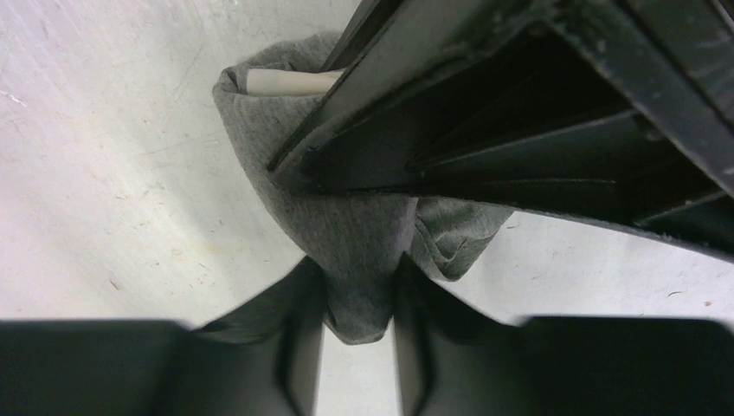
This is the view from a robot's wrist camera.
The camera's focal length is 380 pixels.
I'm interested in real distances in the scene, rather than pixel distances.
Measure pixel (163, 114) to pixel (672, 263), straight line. about 9.0 inches
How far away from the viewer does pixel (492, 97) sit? about 2.6 inches
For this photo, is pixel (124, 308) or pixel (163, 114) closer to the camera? pixel (163, 114)
